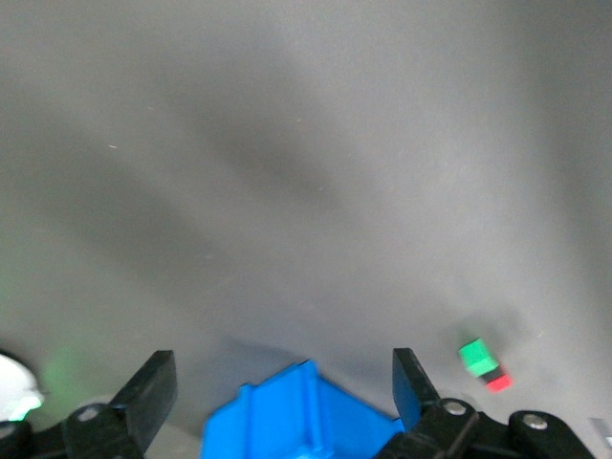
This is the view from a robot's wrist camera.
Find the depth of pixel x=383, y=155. 383 mm
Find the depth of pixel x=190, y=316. 507 mm
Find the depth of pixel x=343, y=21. 308 mm
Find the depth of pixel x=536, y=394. 691 mm
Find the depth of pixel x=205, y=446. 611 mm
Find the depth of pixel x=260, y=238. 437 mm
